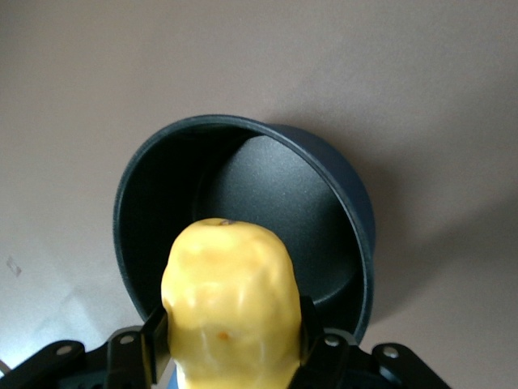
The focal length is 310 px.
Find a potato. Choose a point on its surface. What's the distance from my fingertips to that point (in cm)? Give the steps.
Where the fingertips would meet: pixel (240, 309), depth ≈ 16.4 cm
Potato: pixel (228, 304), depth ≈ 11.7 cm
Ahead = object depth - fingertip depth = 11.7 - 16.4 = -4.7 cm
Right of the fingertips ≈ -0.1 cm
Down from the fingertips ≈ -1.9 cm
Straight-line distance = √(ahead² + right² + down²) = √((-4.7)² + (-0.1)² + (-1.9)²) = 5.1 cm
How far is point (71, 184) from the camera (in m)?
0.362
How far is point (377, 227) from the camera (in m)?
0.224
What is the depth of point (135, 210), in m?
0.218
